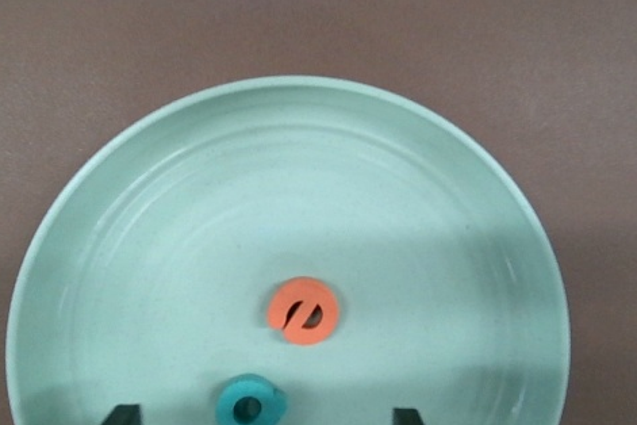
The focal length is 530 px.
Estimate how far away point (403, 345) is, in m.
0.206
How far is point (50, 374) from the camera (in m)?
0.186
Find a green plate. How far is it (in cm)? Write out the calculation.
Position in the image: (254, 184)
Edge pixels: (10, 318), (567, 318)
Apparent size = 567 - 10 = 557 px
Real size: about 19.4 cm
Distance = focal length * real size / apparent size = 530 * 19.4 / 557 = 18.5 cm
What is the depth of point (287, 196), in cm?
19.9
